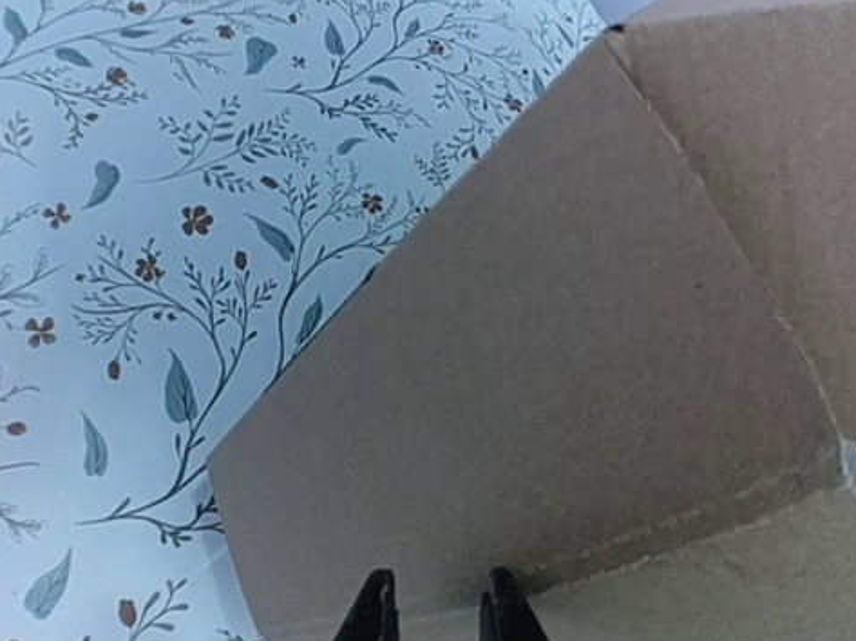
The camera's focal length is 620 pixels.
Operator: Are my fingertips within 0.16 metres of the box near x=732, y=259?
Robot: yep
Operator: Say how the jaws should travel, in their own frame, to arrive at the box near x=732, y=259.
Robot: right 0.038 metres, up 0.057 metres and forward 0.008 metres
